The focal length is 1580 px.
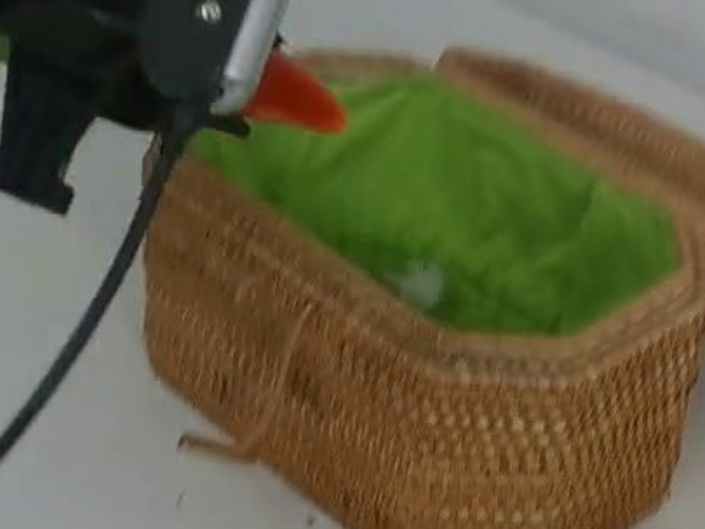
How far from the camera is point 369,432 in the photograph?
0.652 m

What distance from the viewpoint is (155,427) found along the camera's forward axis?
0.761 meters

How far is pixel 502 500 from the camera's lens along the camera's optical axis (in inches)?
25.23

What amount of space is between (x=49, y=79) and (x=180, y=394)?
0.955ft

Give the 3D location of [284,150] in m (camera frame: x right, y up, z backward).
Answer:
(-0.033, 0.056, -0.781)

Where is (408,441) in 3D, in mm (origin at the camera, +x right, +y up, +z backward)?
(22, -71, -633)

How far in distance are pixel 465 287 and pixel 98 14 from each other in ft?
1.094

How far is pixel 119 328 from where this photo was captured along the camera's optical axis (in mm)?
827

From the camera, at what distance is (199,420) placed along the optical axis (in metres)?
0.767

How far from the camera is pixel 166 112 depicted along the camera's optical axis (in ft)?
1.725

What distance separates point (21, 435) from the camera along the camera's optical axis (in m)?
0.733

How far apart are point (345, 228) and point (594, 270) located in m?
0.139

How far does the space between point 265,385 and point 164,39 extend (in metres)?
0.258

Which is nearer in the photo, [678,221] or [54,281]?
[678,221]

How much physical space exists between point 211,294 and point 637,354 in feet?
0.634

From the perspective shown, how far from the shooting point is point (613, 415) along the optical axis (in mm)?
639

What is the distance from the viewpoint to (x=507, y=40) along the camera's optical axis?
1.093 metres

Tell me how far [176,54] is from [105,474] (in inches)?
12.24

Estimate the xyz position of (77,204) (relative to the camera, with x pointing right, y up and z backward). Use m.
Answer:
(-0.161, 0.035, -0.924)
